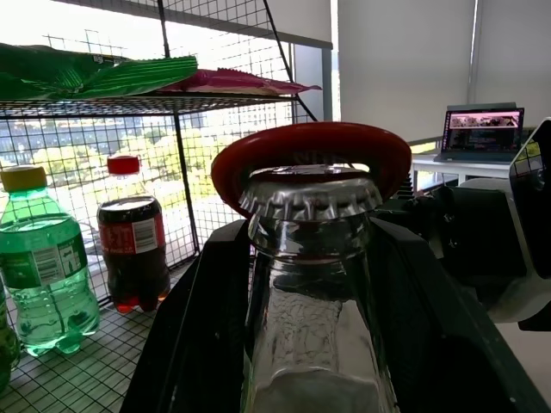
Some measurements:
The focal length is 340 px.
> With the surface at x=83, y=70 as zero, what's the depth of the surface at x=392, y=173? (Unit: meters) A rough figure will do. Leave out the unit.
-0.08
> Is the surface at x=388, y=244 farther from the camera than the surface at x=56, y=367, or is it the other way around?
surface at x=56, y=367
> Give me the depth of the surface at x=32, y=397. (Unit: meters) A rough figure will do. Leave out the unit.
0.25
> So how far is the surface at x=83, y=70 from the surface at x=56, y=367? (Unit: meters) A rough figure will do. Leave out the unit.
0.25
